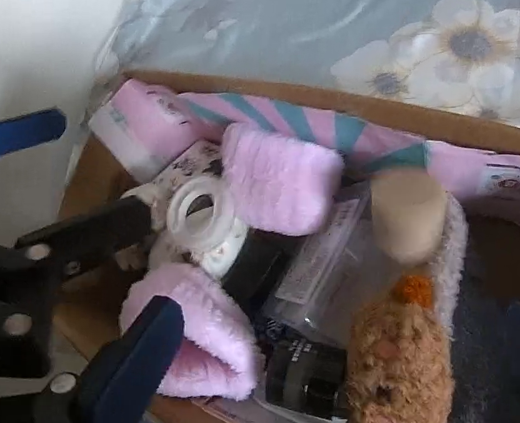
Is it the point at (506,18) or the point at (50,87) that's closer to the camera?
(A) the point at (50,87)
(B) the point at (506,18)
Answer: B
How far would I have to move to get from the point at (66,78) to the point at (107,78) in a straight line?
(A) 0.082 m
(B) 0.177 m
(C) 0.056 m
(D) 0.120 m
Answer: C
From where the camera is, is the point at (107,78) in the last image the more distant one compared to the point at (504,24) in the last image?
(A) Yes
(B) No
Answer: A
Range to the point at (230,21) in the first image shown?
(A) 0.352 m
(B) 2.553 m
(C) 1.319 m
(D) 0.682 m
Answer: A
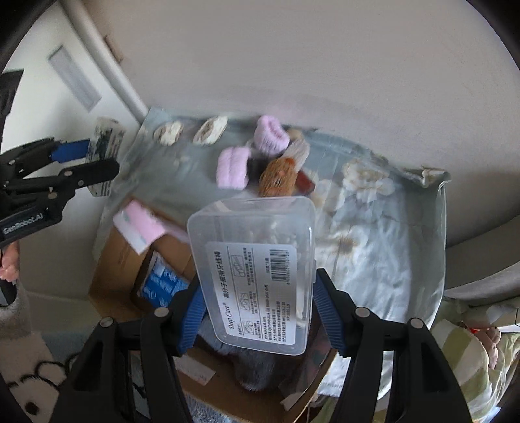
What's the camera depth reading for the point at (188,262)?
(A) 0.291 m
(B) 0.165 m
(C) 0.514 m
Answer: A
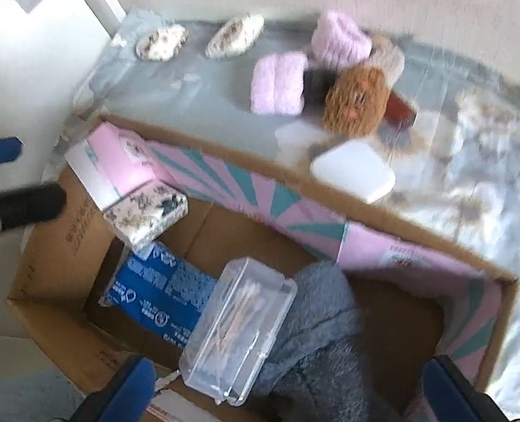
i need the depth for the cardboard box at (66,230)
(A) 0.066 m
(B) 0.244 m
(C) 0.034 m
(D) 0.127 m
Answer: B
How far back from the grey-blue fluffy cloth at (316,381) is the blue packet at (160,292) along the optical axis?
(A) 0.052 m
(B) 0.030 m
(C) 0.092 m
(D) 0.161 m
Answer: C
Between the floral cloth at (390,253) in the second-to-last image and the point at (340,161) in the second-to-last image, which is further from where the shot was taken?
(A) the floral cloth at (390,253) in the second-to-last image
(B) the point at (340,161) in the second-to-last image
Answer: B
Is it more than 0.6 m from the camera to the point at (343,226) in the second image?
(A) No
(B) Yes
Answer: A
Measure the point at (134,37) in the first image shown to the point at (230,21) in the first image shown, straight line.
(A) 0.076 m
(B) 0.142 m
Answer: B
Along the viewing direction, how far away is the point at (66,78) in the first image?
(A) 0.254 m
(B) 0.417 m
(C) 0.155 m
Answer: B
